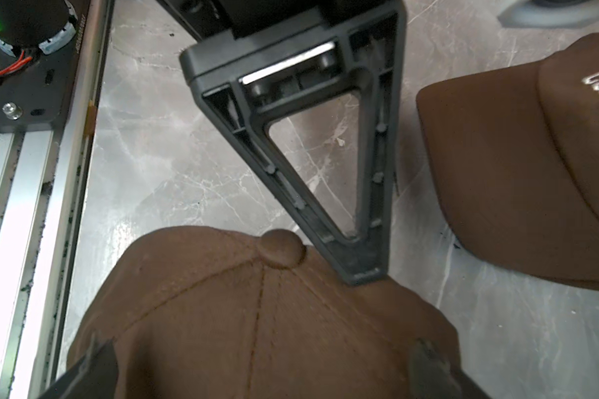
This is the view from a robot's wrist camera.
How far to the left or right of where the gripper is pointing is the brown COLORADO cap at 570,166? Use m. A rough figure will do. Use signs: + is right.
+0.20

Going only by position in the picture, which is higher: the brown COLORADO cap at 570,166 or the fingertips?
the brown COLORADO cap at 570,166

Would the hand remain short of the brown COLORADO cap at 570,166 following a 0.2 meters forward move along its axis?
no

